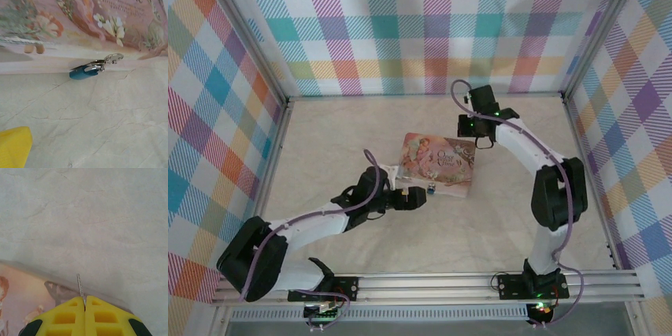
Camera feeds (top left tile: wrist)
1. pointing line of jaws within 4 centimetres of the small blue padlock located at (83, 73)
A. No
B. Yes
B. Yes
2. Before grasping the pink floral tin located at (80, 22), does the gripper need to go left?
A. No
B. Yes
B. Yes
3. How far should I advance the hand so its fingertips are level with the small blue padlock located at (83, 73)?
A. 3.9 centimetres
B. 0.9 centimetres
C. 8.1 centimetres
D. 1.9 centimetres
C. 8.1 centimetres
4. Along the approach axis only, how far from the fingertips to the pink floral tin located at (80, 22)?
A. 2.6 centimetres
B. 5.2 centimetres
B. 5.2 centimetres
